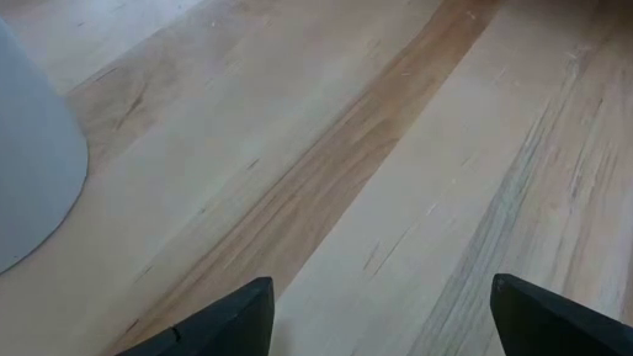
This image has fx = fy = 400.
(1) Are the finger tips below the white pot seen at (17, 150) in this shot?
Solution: yes
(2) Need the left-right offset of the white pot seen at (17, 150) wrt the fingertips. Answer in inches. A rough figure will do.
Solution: left by 4
